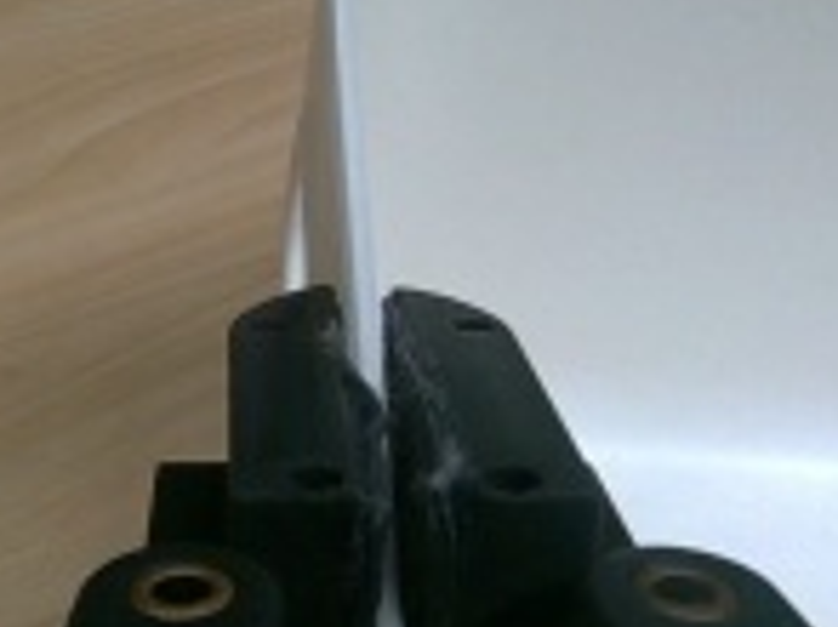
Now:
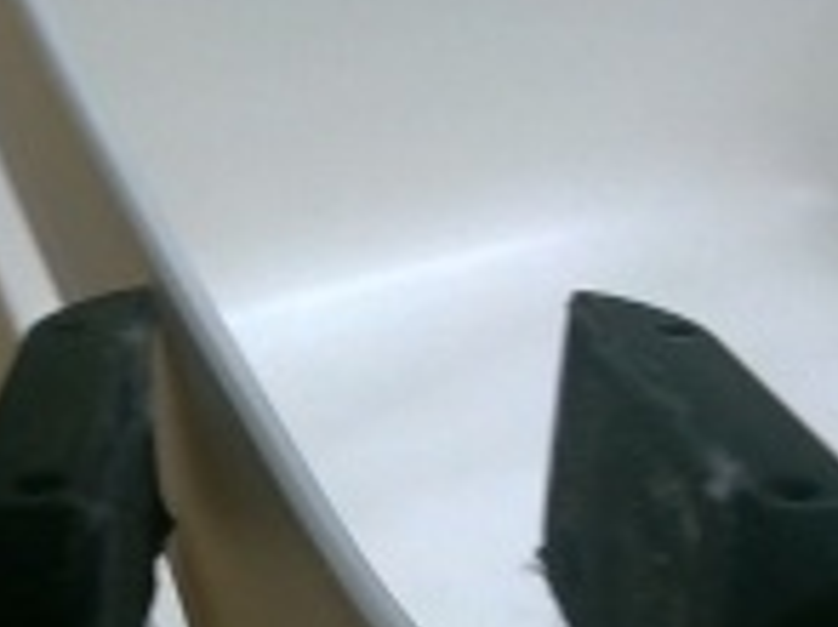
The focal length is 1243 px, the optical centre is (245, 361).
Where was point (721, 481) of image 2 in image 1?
on the gripper
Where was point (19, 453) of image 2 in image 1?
on the gripper
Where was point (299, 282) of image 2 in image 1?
hidden
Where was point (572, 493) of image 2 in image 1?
on the gripper
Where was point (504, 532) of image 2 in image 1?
out of view
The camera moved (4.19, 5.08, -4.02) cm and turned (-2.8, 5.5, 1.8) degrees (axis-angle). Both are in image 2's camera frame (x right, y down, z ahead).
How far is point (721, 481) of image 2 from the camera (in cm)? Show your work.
Same point in image 1: it moves with the camera, so can't triangulate
Depth ≈ 7.5 cm
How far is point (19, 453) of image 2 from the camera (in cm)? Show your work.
Same point in image 1: it moves with the camera, so can't triangulate
Depth ≈ 8.0 cm
